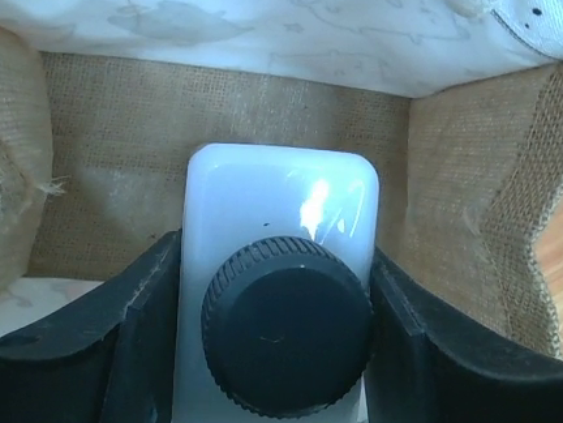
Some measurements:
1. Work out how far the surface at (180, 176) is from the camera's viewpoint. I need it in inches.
Roughly 10.5 in from the viewpoint.
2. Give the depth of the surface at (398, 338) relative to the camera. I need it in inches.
About 3.4 in.
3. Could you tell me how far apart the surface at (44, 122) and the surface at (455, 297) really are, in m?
Roughly 0.197 m.
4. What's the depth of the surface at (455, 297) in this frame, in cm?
Its depth is about 21.0 cm.
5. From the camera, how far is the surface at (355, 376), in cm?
10.7 cm.
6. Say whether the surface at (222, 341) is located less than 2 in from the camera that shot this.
no
